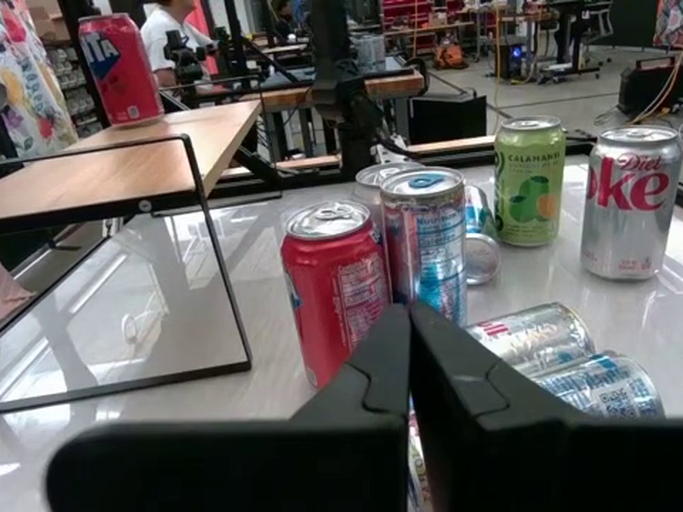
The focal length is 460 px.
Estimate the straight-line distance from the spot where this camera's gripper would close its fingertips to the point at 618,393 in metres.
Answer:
0.177

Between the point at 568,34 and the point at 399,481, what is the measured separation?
3881mm

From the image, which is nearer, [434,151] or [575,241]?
[575,241]

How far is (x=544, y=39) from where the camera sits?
11.000 feet

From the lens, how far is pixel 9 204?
1.074 feet

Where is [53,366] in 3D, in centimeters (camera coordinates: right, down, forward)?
(-25.3, 9.7, 41.4)

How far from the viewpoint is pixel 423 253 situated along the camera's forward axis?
0.279 meters

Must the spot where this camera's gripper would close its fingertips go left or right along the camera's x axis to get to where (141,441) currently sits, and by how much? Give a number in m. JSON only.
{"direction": "left", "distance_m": 0.031}

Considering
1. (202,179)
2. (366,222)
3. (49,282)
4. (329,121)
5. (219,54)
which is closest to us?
(366,222)

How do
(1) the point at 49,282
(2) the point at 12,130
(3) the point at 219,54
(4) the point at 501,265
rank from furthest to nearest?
(2) the point at 12,130, (3) the point at 219,54, (1) the point at 49,282, (4) the point at 501,265

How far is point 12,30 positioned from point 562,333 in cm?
219.3

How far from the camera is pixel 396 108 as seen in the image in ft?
4.709

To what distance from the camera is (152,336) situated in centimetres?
43.1

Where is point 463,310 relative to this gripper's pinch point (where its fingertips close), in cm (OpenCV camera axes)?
(6.6, 1.8, 19.8)

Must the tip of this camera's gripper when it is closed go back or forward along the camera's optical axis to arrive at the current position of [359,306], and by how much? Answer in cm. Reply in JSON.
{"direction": "forward", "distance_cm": 16.7}

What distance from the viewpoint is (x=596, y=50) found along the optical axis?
3509mm

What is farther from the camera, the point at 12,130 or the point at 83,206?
the point at 12,130

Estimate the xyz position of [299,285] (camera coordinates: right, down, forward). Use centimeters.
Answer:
(-2.5, 1.7, 27.8)

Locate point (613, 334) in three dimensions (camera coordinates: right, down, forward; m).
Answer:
(0.204, 0.059, 0.334)

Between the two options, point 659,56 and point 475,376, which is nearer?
point 475,376

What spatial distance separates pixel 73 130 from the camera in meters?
2.003

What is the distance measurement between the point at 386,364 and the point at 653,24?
3.778 m

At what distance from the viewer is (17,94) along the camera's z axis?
172.7 centimetres

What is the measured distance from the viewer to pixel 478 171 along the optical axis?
0.708 m

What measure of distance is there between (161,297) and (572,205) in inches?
19.23

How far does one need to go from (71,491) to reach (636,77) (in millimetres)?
3578

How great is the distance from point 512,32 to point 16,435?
3.662 m
